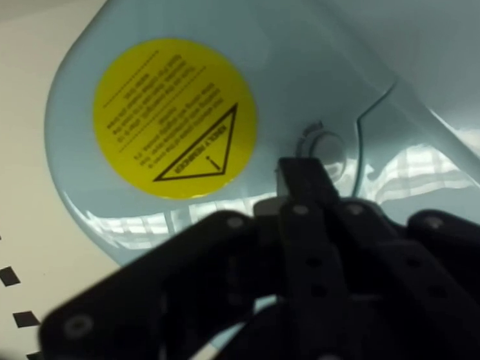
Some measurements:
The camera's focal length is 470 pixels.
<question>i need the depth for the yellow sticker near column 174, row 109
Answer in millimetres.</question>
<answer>Around 181mm</answer>
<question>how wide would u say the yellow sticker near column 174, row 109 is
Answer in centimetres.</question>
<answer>Around 6.4cm</answer>
